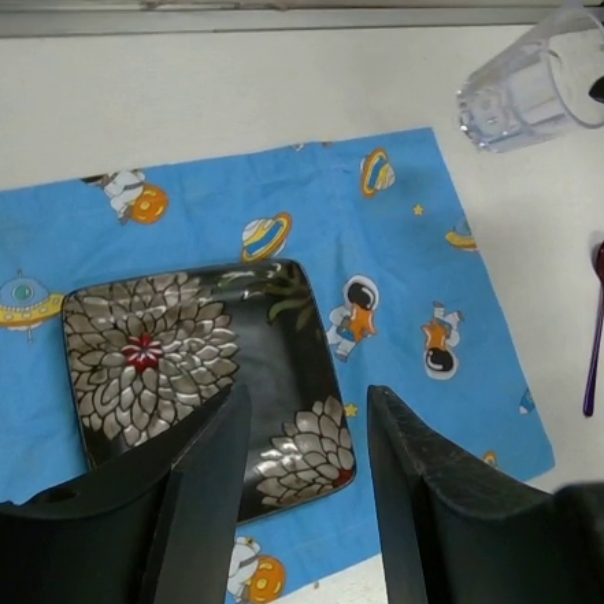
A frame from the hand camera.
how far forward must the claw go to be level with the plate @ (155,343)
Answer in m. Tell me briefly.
0.169 meters more.
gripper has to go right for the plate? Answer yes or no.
no
